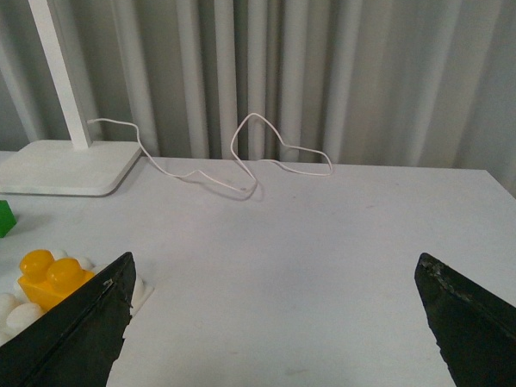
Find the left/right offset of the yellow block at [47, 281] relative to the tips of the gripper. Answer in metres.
left 0.170 m
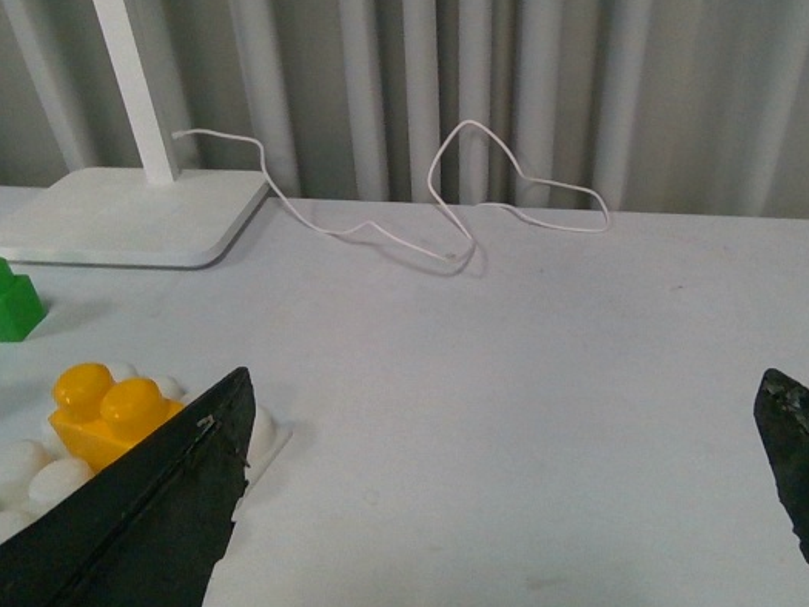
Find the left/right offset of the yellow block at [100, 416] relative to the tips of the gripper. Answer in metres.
left 0.168 m
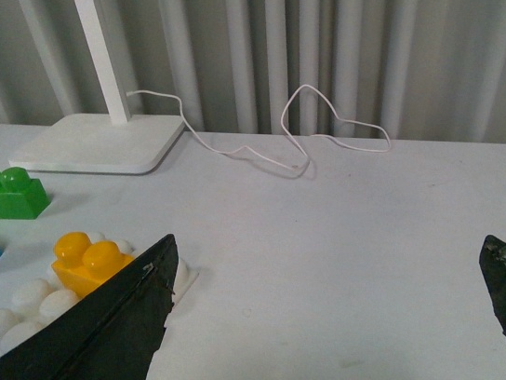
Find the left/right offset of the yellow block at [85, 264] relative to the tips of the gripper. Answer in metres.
left 0.163 m
